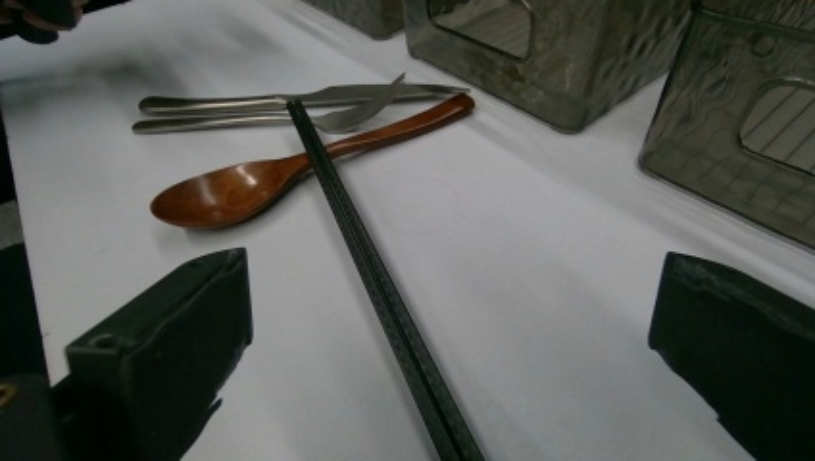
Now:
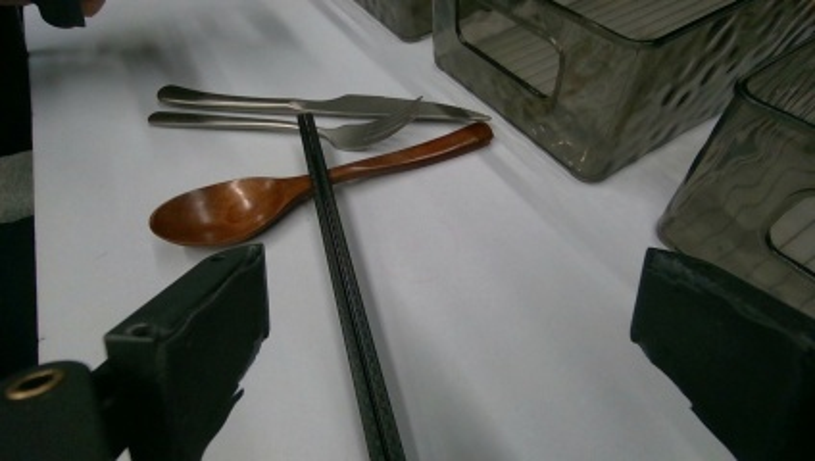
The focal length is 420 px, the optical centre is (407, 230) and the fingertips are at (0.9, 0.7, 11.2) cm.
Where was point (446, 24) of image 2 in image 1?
[418, 12]
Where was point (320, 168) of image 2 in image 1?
[316, 145]
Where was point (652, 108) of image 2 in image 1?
[617, 56]
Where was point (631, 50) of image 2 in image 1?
out of view
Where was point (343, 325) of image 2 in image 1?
[369, 289]
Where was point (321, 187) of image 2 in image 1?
[321, 161]
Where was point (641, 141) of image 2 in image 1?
[611, 90]
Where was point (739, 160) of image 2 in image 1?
[703, 72]
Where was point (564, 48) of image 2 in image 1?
[533, 8]
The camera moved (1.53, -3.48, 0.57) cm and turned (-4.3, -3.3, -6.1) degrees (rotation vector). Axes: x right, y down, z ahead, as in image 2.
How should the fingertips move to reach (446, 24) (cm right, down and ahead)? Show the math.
In image 1: (418, 12)
Lens distortion: small
With the camera's turn undone = (418, 12) rotated by (4.3, 3.3, 6.1) degrees = (469, -27)
Parallax in y = -27 − 24 = -51 px
Pixels from centre = -27 − 230 = -257 px
Depth = (focal length × move down − pixels from centre × move ahead) / parallax = (420 × (-3.48) − (-257) × 0.57) / (-51) = (-1461.6 − (-146.49)) / (-51) = -1315.11 / (-51) = 25.8 cm
Right of the camera ≈ 2.5 cm
Down from the camera ≈ -12.8 cm
From the fingertips = (right, down, depth) − fingertips = (2.5, -12.8, 25.8) − (0.9, 0.7, 11.2) = (1.6, -13.5, 14.6) cm
Is that point where the fingertips would close? no
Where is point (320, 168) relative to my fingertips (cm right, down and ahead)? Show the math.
In image 1: (316, 145)
Lens distortion: small
With the camera's turn undone = (316, 145) rotated by (4.3, 3.3, 6.1) degrees = (351, 105)
Parallax in y = 105 − 168 = -63 px
Pixels from centre = 105 − 230 = -125 px
Depth = (focal length × move down − pixels from centre × move ahead) / parallax = (420 × (-3.48) − (-125) × 0.57) / (-63) = (-1461.6 − (-71.25)) / (-63) = -1390.35 / (-63) = 22.1 cm
Right of the camera = (x − centre x) × depth / focal length = (320 − 407) × 22.1 / 420 = -4.6 cm
Down from the camera = (y − centre y) × depth / focal length = (168 − 230) × 22.1 / 420 = -3.3 cm
From the fingertips = (right, down, depth) − fingertips = (-4.6, -3.3, 22.1) − (0.9, 0.7, 11.2) = (-5.5, -4.0, 10.9) cm
Is that point where the fingertips would close? no
